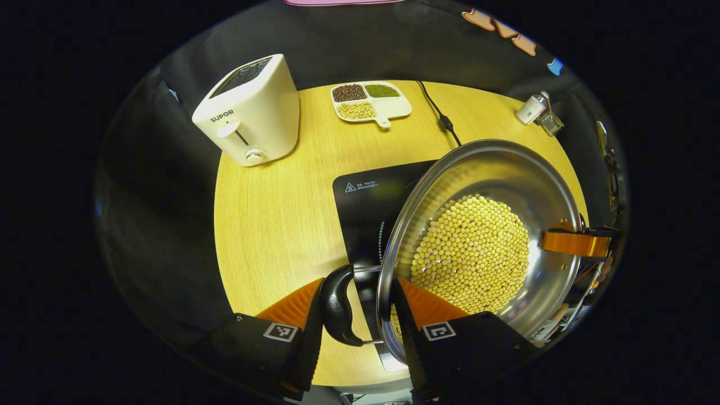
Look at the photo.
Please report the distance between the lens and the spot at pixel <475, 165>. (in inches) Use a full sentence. The spot at pixel <475, 165> is at a depth of 6.0 in.
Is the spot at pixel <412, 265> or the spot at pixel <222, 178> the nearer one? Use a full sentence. Measured from the camera, the closer of the spot at pixel <412, 265> and the spot at pixel <222, 178> is the spot at pixel <412, 265>.
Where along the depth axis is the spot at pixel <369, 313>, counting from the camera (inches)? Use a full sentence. Looking through the camera, the spot at pixel <369, 313> is about 7.4 in away.
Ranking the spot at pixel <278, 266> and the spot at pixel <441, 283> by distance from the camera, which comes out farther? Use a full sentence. Between the spot at pixel <278, 266> and the spot at pixel <441, 283>, the object deeper in the scene is the spot at pixel <278, 266>.
